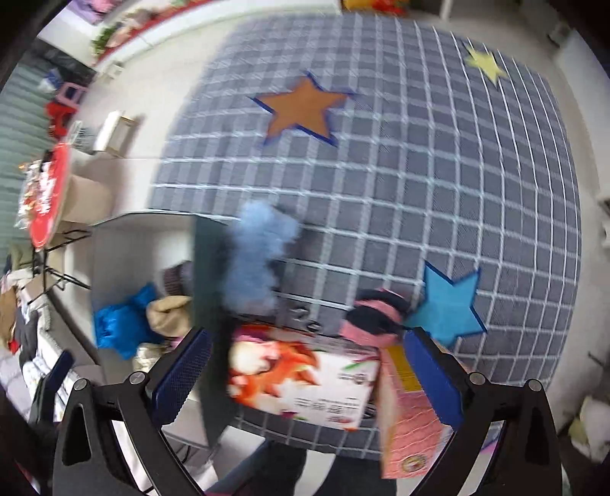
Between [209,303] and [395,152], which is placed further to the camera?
[395,152]

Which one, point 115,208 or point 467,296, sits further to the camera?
point 115,208

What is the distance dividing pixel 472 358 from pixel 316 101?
0.399 metres

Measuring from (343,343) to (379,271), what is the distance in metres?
0.089

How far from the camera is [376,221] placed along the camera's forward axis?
0.838 ft

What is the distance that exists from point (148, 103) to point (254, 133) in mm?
1457

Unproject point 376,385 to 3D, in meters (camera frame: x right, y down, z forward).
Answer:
(0.070, 0.127, 0.208)

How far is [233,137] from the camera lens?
0.935ft

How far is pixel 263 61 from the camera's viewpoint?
27.7cm

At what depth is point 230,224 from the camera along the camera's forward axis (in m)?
0.285

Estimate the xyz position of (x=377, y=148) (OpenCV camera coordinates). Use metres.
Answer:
(0.085, -0.135, 0.253)

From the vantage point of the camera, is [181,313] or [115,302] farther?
[115,302]

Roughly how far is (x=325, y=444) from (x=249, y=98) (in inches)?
20.14

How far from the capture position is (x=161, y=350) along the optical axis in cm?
25.0

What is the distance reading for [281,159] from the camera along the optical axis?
275 mm

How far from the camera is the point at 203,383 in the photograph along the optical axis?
20.0 centimetres

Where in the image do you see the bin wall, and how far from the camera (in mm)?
(208, 305), 215 mm

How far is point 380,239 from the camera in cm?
25.5
